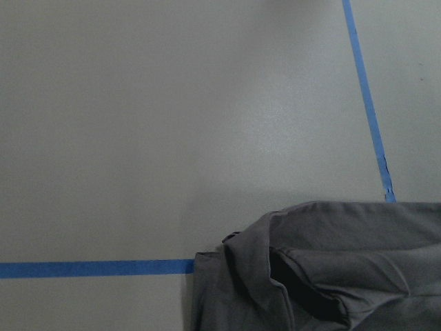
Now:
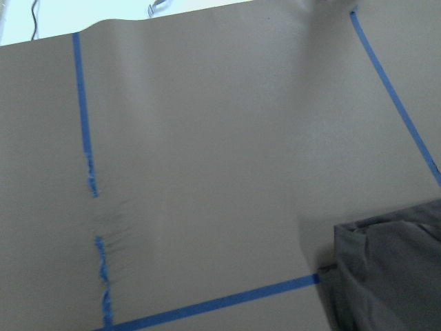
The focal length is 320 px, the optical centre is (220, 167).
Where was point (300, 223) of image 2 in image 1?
[192, 188]
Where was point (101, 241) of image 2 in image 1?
out of view
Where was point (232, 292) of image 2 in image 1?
[57, 259]
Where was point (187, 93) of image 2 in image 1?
out of view
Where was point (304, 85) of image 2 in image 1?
[255, 20]
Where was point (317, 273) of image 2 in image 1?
[193, 259]
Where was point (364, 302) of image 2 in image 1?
[243, 314]
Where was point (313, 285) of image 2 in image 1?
[181, 275]
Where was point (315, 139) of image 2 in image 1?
[247, 88]
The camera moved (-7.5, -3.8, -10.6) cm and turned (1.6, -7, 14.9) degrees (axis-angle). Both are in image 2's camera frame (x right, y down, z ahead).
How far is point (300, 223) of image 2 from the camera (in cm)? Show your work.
Same point in image 1: (192, 188)
Lens distortion: small
With the camera's turn undone = (192, 188) rotated by (-1.6, 7, -14.9) degrees = (238, 198)
Disparity in x = 238 - 300 = -62 px
Pixels from centre = 238 - 220 = 18 px
Depth = (focal length * move right - pixels from centre * move ahead) / disparity = (320 * (-7.5) - 18 * (-10.6)) / (-62) = (-2400 - (-190.8)) / (-62) = -2209.2 / (-62) = 35.6 cm
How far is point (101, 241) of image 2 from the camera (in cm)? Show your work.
Same point in image 1: out of view, so can't triangulate
Depth by eye: about 35.2 cm
